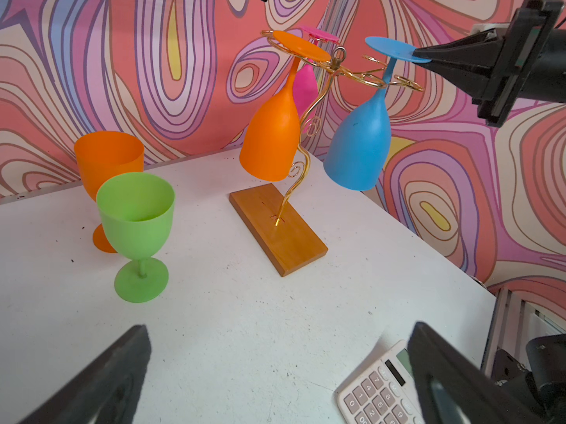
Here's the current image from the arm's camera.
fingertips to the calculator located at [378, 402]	Right by 5.6in; down by 12.3in; forward by 5.4in
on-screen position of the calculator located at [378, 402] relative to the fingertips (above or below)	Below
